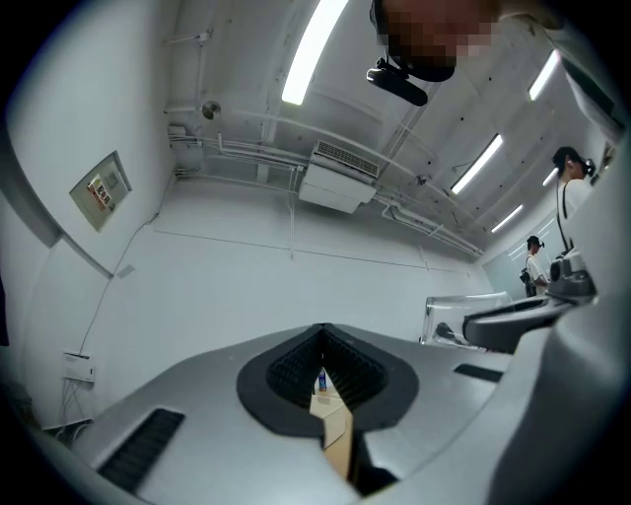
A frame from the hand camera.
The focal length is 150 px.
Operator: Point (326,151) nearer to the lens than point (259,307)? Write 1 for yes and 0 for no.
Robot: 0
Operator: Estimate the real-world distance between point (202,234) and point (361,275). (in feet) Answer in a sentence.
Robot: It comes to 6.4 ft.
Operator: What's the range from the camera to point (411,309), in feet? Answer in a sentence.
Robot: I'd say 6.0 ft.
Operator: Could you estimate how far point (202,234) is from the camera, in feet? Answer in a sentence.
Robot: I'd say 4.6 ft.
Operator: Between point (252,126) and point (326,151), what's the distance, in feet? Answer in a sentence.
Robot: The distance is about 3.4 ft.
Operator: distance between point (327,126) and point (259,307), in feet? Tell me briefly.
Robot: ~7.6 ft
